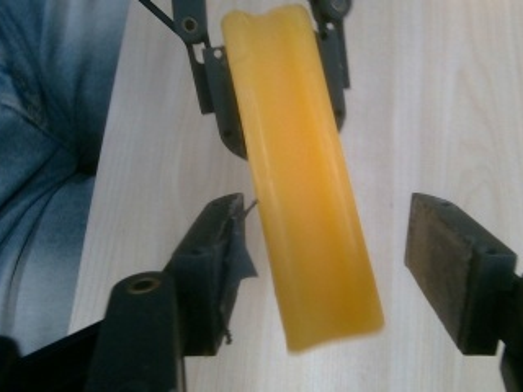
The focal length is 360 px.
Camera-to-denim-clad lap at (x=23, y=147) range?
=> 25.5 cm.
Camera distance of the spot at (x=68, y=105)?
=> 28.5 cm.
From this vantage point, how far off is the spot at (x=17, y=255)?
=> 24.7 cm.
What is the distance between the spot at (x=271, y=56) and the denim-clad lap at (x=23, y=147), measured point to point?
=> 21.7 cm.
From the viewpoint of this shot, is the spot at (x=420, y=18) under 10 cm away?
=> No.
